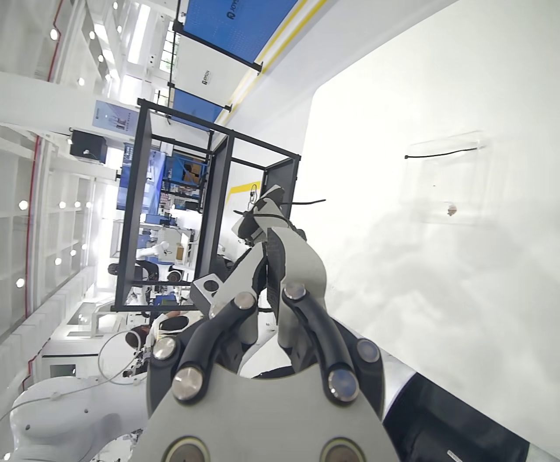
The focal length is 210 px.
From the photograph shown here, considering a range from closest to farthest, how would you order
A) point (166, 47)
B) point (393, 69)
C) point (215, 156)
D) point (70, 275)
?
point (393, 69) < point (215, 156) < point (166, 47) < point (70, 275)

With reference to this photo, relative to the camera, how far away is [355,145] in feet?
1.545

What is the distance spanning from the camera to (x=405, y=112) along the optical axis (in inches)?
14.74

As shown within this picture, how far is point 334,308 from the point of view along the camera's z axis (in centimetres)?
45.5

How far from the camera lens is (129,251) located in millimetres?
765

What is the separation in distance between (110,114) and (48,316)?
3.635 meters

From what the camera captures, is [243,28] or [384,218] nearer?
[384,218]

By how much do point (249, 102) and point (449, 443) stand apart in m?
3.588

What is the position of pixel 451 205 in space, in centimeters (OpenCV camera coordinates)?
(26.2, -3.4, 29.3)

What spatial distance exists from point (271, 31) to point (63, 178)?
4.464 m

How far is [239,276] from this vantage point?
99 mm

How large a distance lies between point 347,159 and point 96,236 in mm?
5647

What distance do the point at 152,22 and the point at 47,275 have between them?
4964 mm

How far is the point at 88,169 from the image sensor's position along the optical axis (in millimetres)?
3954

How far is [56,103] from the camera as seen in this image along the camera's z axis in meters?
2.683

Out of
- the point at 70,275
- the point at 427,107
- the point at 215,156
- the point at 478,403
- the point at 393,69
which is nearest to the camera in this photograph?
the point at 478,403

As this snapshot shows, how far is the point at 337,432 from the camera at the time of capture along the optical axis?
0.048 m

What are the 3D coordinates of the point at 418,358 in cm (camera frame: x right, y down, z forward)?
(22.0, 19.4, 30.1)

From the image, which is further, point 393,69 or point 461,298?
point 393,69

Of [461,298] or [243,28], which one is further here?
[243,28]

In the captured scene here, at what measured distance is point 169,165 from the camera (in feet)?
12.592

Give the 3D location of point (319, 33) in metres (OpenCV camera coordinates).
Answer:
(0.432, -1.752, 1.774)

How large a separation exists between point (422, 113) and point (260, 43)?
2.998 m
